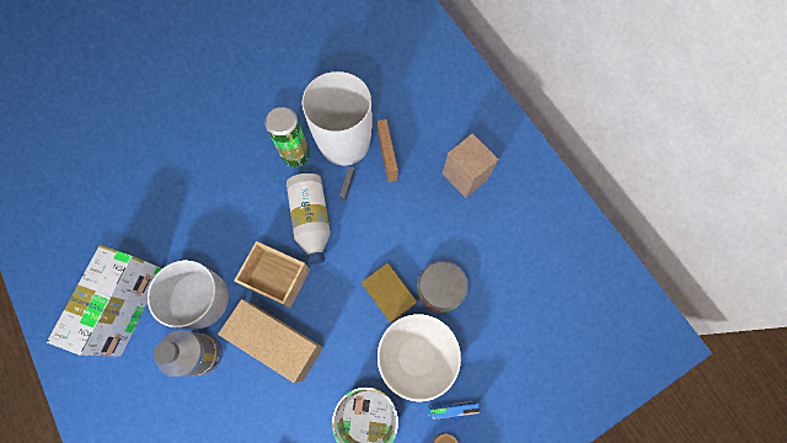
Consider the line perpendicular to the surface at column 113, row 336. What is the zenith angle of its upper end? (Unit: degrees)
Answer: 90 deg
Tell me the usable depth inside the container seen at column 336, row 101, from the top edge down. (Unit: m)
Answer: 0.14m
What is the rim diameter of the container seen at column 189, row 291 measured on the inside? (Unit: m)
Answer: 0.10m
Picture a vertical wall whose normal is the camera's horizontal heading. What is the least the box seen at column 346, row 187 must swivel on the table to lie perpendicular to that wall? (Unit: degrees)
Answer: 13 deg
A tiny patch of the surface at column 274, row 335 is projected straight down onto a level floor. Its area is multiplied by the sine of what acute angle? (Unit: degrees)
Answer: 90 deg
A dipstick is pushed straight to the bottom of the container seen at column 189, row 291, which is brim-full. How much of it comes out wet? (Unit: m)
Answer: 0.07m
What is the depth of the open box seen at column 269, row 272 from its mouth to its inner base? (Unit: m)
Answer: 0.05m
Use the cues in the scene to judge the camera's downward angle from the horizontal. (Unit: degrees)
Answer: 73 deg
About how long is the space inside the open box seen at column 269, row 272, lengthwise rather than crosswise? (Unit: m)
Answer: 0.08m
